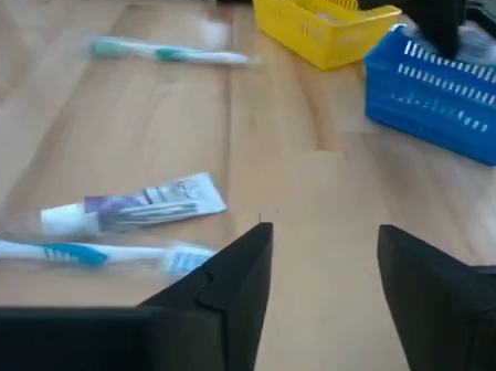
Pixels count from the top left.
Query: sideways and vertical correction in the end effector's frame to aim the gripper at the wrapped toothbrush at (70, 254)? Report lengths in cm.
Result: left 13, then down 5
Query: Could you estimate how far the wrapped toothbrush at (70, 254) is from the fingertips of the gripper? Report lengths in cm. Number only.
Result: 16
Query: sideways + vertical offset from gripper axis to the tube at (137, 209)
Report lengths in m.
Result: left 0.10, then down 0.04
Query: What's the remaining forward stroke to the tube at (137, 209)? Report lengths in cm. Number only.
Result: 9
